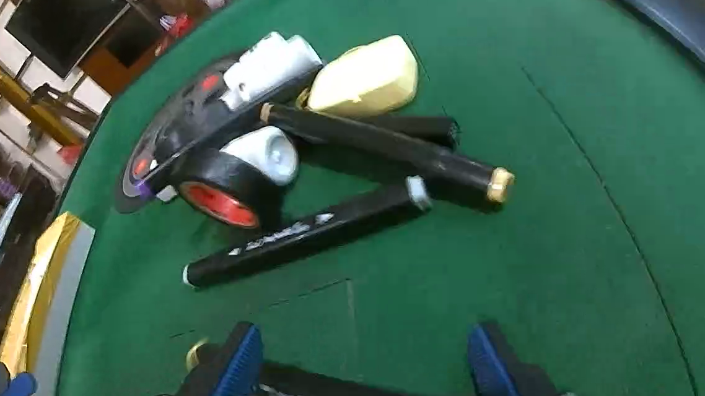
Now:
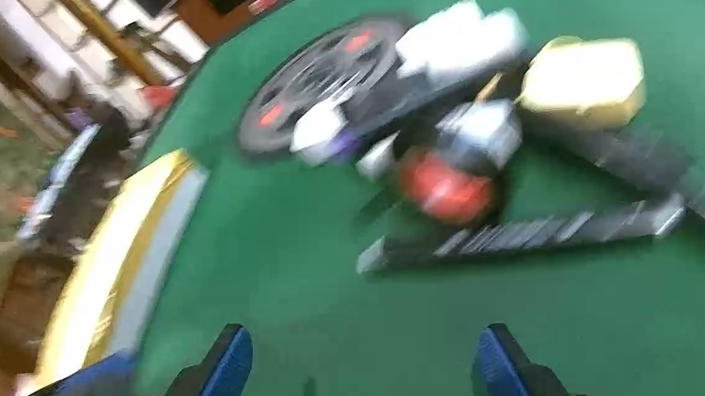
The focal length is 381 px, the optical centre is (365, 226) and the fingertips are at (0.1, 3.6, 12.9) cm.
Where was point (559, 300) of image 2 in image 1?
[331, 283]
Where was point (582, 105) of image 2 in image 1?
[353, 101]
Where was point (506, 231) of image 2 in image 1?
[284, 228]
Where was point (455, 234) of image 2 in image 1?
[246, 241]
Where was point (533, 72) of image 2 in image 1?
[321, 82]
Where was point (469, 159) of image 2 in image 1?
[233, 171]
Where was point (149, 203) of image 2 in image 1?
[47, 260]
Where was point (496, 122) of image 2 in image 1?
[270, 135]
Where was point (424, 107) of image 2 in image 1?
[214, 134]
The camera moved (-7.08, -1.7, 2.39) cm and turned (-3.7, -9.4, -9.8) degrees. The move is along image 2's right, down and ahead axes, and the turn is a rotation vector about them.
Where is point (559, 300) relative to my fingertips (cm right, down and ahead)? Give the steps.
Match in image 1: (331, 283)
Lens distortion: too large to triangulate
Depth ≈ 14.5 cm
Right of the camera ≈ 8.3 cm
Down from the camera ≈ 3.1 cm
Offset = (right, down, depth) - fingertips = (8.3, 3.1, 14.5) - (0.1, 3.6, 12.9) = (8.2, -0.5, 1.6) cm
Between the fingers? no
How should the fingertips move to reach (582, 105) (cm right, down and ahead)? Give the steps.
Match in image 1: (353, 101)
Lens distortion: too large to triangulate
Depth ≈ 16.4 cm
Right of the camera ≈ 11.0 cm
Down from the camera ≈ -6.2 cm
Offset = (right, down, depth) - fingertips = (11.0, -6.2, 16.4) - (0.1, 3.6, 12.9) = (10.9, -9.8, 3.5) cm
Between the fingers? no
